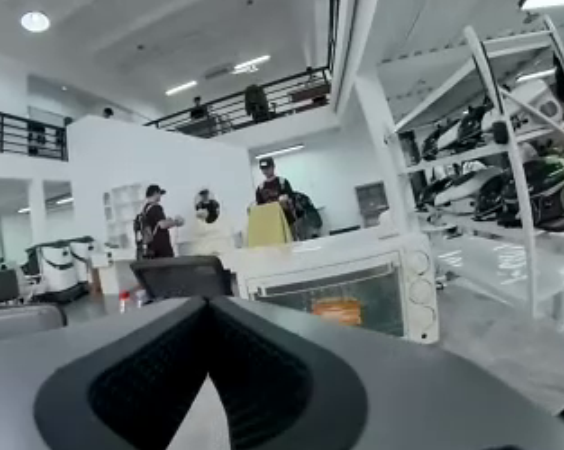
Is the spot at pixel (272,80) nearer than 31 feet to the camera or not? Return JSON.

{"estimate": true}

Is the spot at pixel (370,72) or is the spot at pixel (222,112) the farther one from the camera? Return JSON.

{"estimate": "spot at pixel (222,112)"}

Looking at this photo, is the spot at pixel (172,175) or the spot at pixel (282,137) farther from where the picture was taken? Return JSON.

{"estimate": "spot at pixel (282,137)"}

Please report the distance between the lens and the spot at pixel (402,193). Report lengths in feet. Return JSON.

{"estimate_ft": 10.3}

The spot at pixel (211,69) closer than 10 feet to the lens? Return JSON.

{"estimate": false}

